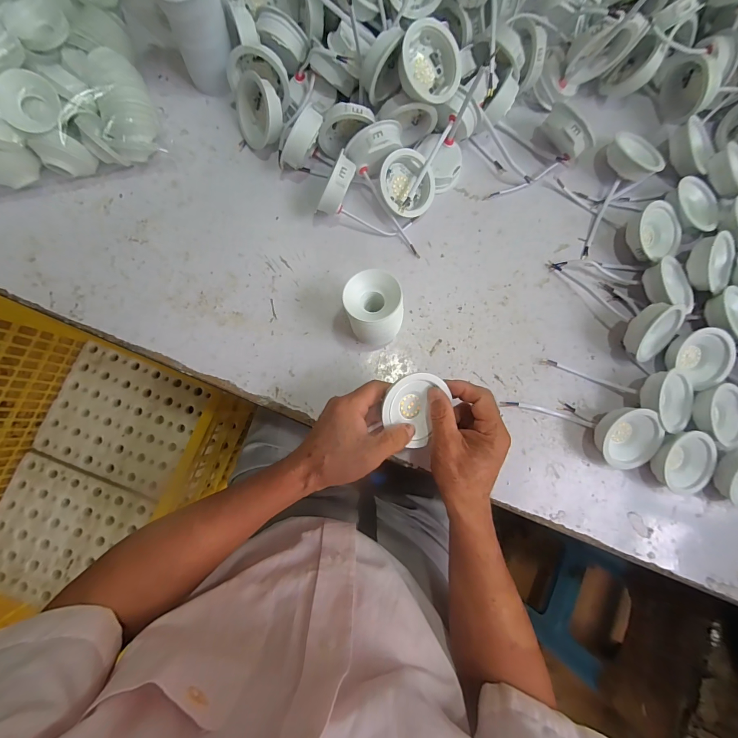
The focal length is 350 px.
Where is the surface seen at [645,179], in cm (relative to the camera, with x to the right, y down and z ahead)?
(35.8, -24.5, 45.0)

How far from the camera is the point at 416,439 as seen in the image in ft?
1.105

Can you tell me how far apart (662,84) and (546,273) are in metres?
0.315

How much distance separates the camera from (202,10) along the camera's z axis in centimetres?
37.3

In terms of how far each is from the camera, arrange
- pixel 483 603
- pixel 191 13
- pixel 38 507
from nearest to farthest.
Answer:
pixel 483 603, pixel 191 13, pixel 38 507

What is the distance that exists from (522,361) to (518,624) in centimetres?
26.7

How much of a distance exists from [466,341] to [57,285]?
48.5cm

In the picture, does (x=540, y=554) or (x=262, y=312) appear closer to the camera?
(x=262, y=312)

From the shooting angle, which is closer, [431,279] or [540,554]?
[431,279]

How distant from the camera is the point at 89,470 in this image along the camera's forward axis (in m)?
1.026

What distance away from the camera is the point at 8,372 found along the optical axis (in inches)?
35.85

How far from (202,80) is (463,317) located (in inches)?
17.20

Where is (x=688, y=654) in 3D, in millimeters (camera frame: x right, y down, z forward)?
(570, 510, 622)

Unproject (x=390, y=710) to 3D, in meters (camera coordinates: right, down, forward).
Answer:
(0.013, 0.211, 0.215)

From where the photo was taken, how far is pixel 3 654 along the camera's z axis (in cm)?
21.6

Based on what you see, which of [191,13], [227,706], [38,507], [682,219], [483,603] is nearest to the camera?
[227,706]

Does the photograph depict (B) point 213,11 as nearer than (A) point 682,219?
Yes

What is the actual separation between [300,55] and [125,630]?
23.52 inches

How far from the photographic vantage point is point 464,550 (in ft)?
1.058

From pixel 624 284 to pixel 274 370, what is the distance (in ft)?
1.464

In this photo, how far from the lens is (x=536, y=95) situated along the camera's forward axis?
44.7cm

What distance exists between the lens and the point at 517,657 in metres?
0.308

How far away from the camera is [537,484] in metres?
0.398
